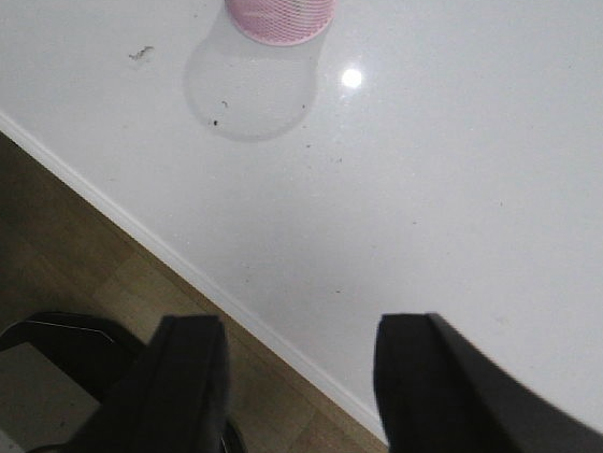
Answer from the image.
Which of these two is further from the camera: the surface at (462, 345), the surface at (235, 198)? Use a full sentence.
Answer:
Depth comparison of the surface at (462, 345) and the surface at (235, 198): the farther is the surface at (235, 198).
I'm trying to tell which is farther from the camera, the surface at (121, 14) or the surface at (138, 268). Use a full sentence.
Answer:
Of the two, the surface at (121, 14) and the surface at (138, 268), the farther is the surface at (138, 268).
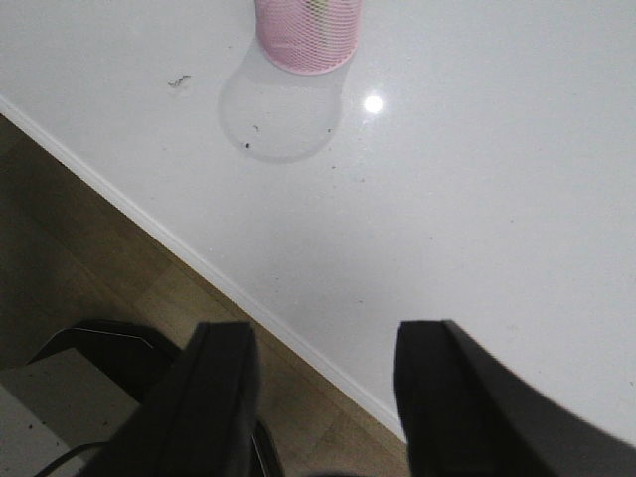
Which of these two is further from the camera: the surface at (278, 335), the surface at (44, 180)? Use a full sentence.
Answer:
Depth comparison of the surface at (278, 335) and the surface at (44, 180): the farther is the surface at (44, 180).
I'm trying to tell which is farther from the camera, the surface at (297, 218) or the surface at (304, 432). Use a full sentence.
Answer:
Of the two, the surface at (297, 218) and the surface at (304, 432), the farther is the surface at (304, 432).
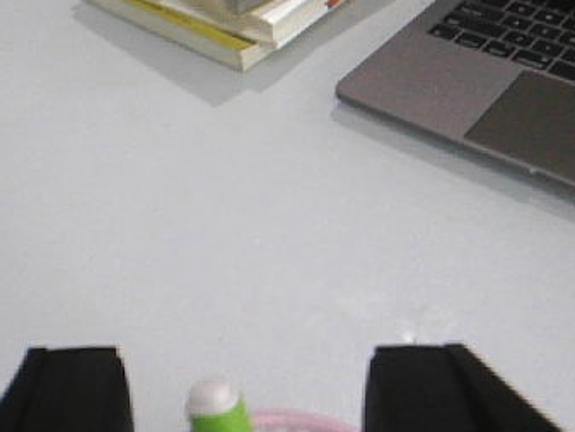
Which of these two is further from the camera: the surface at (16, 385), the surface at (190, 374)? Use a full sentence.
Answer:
Depth comparison of the surface at (16, 385) and the surface at (190, 374): the farther is the surface at (190, 374).
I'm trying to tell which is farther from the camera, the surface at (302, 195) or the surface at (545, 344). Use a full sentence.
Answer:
Of the two, the surface at (302, 195) and the surface at (545, 344), the farther is the surface at (302, 195).
